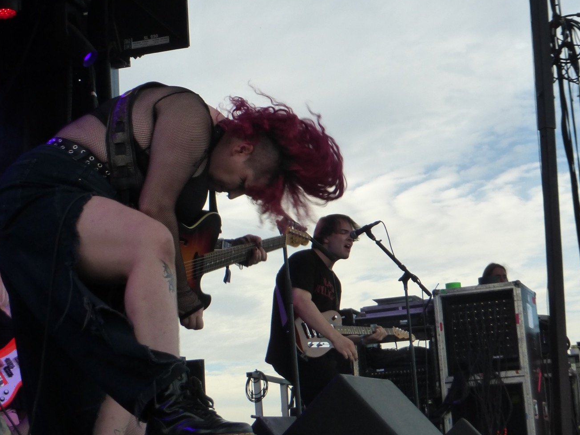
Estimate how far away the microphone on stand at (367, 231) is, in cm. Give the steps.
Edges: (350, 234), (382, 221)
Physical size ≈ 19.9 cm
Apparent size = √((382 - 350)² + (234 - 221)²) = 35 px
Focal length ≈ 880 px
Depth = focal length × physical size / apparent size = 880 × 19.9 / 35 = 500.3 cm
